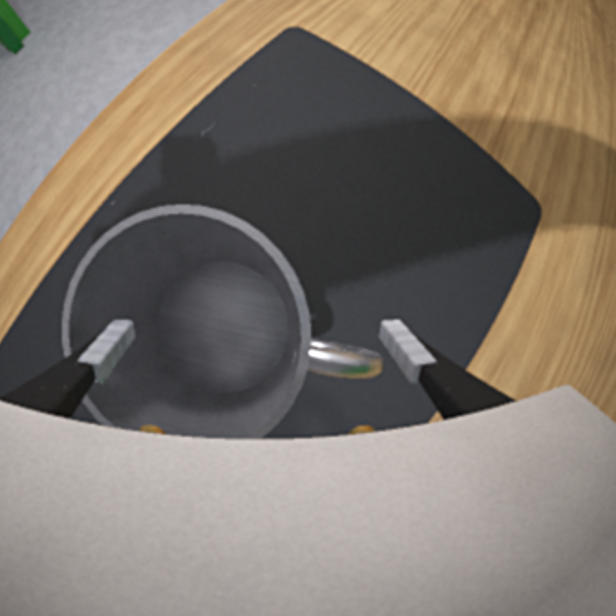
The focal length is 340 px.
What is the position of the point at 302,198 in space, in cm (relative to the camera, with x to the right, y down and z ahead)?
(-0.3, -6.8, 20.2)

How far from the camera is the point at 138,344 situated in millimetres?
155

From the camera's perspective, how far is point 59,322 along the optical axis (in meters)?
0.18

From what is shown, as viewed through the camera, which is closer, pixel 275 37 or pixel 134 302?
pixel 134 302

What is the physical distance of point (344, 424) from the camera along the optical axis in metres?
0.20

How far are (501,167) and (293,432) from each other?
243mm

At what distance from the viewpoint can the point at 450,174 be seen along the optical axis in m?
0.21

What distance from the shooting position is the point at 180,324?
0.619 ft

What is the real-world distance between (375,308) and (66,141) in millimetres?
1394

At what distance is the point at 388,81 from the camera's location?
8.37 inches

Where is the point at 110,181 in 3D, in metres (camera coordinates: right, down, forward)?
(-0.136, -0.083, 0.190)

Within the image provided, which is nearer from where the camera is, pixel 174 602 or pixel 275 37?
pixel 174 602

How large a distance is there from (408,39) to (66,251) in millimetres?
330

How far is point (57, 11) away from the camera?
94.2 cm

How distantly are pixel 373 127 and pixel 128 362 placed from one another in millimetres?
213

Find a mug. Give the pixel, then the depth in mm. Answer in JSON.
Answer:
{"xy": [200, 326], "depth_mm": 190}

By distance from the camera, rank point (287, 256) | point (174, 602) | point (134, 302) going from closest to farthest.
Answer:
point (174, 602) → point (134, 302) → point (287, 256)

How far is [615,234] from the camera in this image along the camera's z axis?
23.3cm
